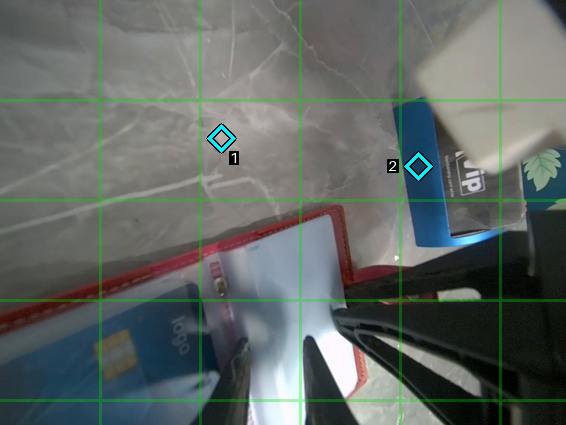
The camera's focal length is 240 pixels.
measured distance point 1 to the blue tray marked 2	15.1cm
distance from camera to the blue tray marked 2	17.8cm
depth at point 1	9.6cm
